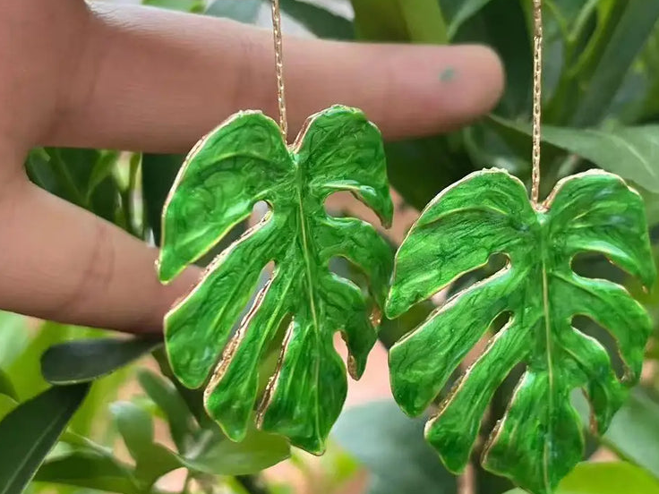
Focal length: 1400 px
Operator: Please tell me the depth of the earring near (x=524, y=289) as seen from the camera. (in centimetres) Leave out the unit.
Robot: 15.5
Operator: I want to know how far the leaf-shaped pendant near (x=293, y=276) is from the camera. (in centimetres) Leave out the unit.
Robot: 15.2
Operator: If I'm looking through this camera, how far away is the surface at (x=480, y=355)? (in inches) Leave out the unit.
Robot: 6.1
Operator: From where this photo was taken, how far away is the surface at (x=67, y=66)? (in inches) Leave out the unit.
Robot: 6.5
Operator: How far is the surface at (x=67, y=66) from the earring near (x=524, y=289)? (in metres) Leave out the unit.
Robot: 0.060
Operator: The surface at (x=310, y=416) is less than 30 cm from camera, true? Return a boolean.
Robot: true
